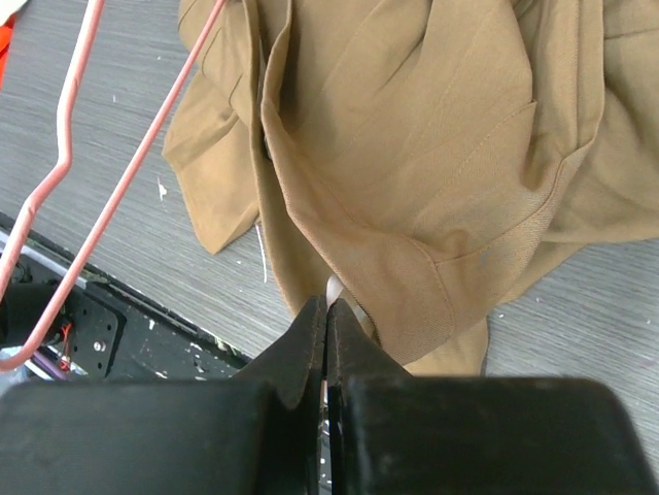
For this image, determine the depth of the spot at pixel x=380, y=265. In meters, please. 0.173
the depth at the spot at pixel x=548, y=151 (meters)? 0.225
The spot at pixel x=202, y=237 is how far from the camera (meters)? 0.380
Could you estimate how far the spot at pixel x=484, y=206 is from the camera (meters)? 0.217
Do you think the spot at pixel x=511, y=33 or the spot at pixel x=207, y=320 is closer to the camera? spot at pixel x=511, y=33
